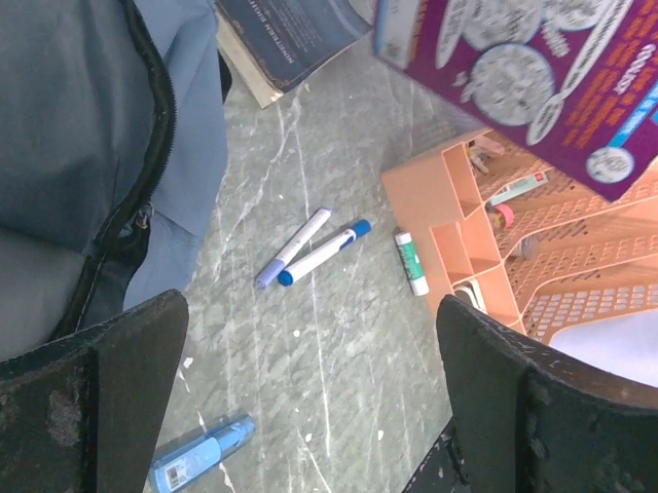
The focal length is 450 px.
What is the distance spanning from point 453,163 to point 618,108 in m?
0.307

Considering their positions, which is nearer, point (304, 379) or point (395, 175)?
point (304, 379)

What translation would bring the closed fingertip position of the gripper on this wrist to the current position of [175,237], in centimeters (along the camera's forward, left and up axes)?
(15.6, 9.9, 2.4)

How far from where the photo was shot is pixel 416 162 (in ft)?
1.732

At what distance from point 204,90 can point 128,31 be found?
93 mm

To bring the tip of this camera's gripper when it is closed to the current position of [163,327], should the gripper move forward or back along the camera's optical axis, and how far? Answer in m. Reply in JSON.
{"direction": "back", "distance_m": 0.021}

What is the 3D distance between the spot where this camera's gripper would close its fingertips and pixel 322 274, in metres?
0.304

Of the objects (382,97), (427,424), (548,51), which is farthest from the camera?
(382,97)

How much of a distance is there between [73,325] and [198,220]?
0.346 ft

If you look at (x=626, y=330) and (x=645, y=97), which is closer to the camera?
(x=645, y=97)

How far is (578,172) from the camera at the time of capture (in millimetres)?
274

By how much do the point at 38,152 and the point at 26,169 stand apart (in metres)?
0.011

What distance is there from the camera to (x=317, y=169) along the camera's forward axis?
18.76 inches

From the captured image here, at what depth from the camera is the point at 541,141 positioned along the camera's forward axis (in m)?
0.283

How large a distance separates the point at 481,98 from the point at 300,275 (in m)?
0.214

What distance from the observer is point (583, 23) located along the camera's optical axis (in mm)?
238

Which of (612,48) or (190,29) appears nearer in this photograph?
(612,48)

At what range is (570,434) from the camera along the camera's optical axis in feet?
0.220

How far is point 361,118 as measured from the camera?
1.816 feet

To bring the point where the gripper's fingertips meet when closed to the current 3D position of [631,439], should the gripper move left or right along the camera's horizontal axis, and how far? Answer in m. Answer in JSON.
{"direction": "right", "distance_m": 0.043}

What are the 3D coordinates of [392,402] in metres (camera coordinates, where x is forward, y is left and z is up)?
(0.497, -0.071, -0.175)

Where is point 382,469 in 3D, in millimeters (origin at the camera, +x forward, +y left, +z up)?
(468, -57, -238)

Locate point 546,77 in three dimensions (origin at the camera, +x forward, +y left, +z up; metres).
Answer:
(0.266, -0.131, 0.102)

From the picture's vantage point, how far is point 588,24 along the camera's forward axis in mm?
236

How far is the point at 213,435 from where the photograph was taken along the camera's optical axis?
32.5cm

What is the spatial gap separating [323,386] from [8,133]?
0.322m

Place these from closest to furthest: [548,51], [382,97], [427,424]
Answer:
[548,51]
[427,424]
[382,97]
